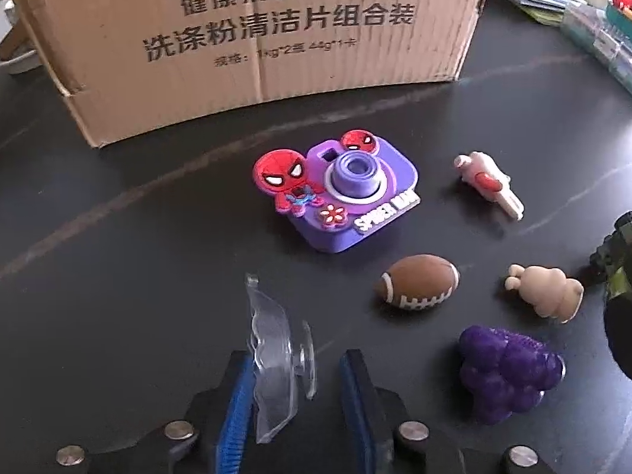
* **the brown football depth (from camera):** 12 cm
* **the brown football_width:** 2 cm
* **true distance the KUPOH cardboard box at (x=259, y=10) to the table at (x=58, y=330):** 17 cm
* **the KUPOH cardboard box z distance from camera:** 14 cm
